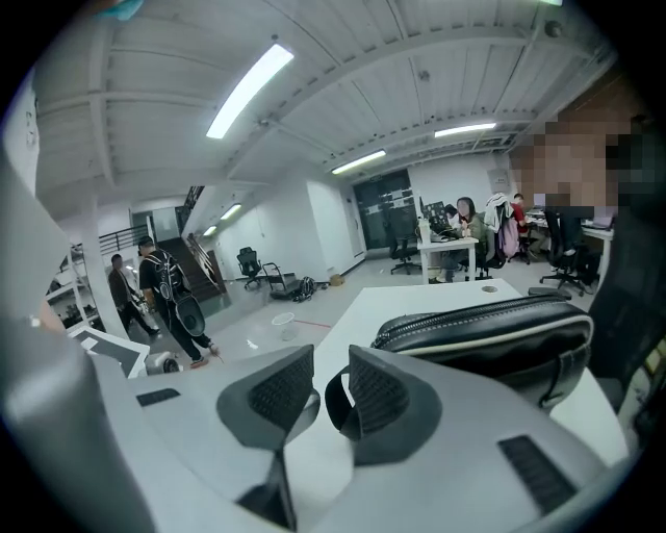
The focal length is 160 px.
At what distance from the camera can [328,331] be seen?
1785 mm

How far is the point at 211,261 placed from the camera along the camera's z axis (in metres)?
3.882

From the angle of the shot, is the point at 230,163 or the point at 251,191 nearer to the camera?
the point at 230,163

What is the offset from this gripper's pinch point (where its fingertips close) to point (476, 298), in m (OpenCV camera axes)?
(0.478, 0.038, 0.297)

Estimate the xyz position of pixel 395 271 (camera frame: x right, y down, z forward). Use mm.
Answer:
(1383, 19, 3243)

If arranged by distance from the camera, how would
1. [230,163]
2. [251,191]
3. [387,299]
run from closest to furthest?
[387,299]
[230,163]
[251,191]

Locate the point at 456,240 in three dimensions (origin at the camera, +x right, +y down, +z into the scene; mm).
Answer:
(1256, -296, 1332)

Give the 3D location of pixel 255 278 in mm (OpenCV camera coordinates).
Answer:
(-2095, 225, 4088)

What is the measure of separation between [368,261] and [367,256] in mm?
485

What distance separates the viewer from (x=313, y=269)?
353.8 centimetres

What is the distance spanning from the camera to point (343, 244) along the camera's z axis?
4056 millimetres

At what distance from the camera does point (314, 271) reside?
3.543 m

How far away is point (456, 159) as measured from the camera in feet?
9.723

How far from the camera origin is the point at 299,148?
8.287ft

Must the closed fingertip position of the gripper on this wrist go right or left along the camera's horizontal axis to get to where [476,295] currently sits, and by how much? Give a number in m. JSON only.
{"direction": "right", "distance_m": 0.494}

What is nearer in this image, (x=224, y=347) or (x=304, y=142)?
(x=224, y=347)

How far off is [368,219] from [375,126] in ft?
9.155

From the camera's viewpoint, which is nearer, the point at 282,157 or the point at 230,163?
the point at 230,163

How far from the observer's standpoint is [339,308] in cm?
228.5

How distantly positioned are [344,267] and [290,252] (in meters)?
1.404

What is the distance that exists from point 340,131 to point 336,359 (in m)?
3.295

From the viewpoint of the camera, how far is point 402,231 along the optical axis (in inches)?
172.82

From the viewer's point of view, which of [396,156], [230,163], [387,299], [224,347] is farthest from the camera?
[396,156]

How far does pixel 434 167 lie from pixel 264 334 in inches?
210.49

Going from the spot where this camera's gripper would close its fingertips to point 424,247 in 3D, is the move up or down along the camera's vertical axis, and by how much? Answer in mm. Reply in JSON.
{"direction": "up", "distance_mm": 285}

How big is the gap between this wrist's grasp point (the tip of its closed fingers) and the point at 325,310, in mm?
2292

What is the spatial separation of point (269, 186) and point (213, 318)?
3341 mm
